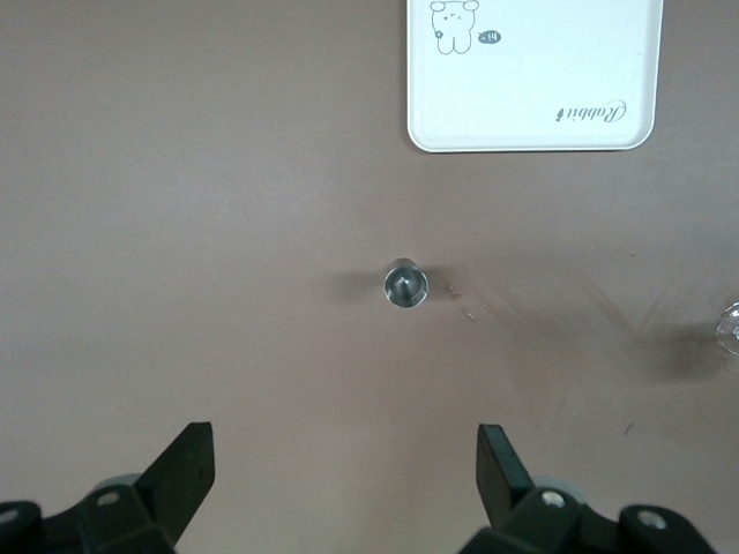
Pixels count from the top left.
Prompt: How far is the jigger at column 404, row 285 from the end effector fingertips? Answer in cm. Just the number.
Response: 40.5

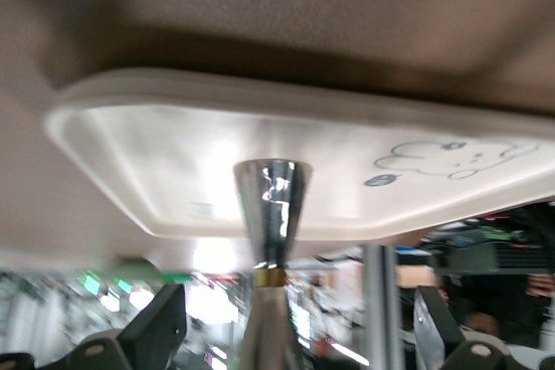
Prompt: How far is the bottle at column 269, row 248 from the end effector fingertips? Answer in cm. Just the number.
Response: 4.3

